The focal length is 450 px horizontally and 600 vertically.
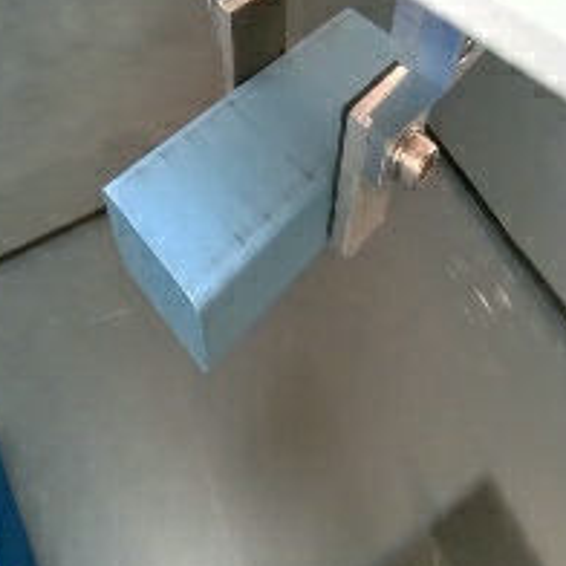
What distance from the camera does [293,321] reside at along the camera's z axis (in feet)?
1.027

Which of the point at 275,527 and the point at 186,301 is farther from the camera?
the point at 275,527

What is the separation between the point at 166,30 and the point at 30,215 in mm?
144

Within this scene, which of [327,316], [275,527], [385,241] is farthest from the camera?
[385,241]

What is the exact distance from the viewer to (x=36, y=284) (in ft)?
1.054

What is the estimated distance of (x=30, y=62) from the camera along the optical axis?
1.007ft

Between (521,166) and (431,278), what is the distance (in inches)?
3.66

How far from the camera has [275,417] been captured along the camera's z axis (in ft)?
0.934

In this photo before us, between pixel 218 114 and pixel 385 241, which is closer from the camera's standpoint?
pixel 218 114

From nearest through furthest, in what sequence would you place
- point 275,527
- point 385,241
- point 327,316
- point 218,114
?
1. point 218,114
2. point 275,527
3. point 327,316
4. point 385,241

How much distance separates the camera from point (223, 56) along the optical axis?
147 millimetres

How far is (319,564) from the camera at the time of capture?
0.251 metres

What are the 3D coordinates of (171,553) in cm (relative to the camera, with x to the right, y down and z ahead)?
(-6.2, 11.2, 25.1)

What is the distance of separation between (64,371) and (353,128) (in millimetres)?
252

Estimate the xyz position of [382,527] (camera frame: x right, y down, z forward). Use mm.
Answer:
(56, 103, 260)

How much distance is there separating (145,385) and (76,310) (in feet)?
0.228

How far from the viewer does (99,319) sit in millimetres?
311

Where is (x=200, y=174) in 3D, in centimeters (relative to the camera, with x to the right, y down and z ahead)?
(-2.3, -2.3, 12.8)

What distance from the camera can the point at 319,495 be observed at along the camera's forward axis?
26.6 centimetres

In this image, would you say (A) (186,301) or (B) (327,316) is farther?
(B) (327,316)

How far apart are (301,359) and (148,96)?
0.188 meters

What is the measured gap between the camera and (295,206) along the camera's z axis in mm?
126
